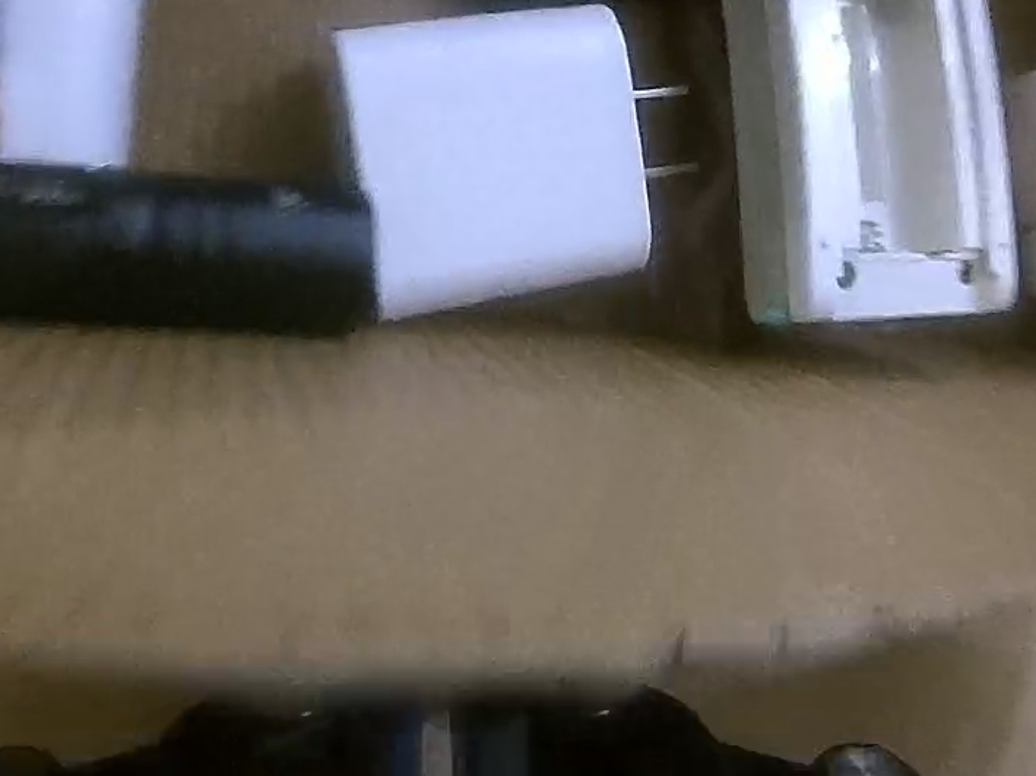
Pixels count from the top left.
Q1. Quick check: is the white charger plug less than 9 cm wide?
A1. yes

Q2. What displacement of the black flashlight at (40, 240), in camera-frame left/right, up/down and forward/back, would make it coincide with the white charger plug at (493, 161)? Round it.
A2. 5 cm to the right; 1 cm up; 2 cm forward

